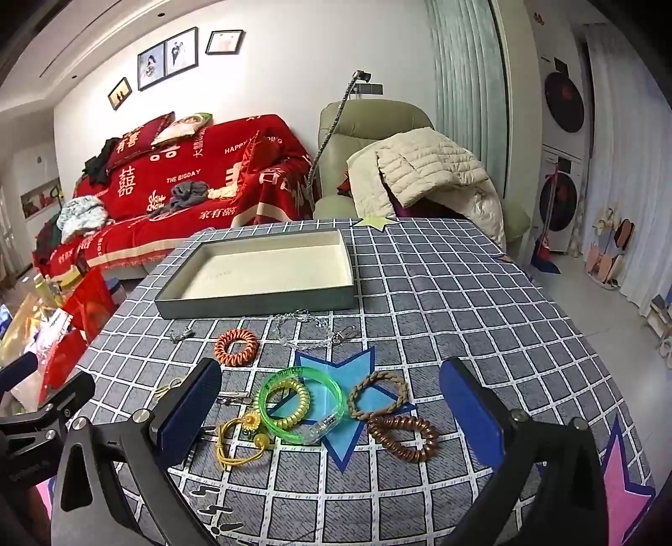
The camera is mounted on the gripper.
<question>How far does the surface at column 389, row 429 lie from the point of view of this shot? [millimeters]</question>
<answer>192 millimeters</answer>
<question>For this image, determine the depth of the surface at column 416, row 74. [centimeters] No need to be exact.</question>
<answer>140 centimeters</answer>
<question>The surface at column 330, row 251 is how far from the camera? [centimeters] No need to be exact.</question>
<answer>48 centimeters</answer>
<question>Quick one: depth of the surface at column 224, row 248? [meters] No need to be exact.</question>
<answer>0.50 meters</answer>
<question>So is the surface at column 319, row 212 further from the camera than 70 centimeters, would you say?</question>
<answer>Yes</answer>
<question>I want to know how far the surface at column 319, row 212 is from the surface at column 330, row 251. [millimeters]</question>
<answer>492 millimeters</answer>
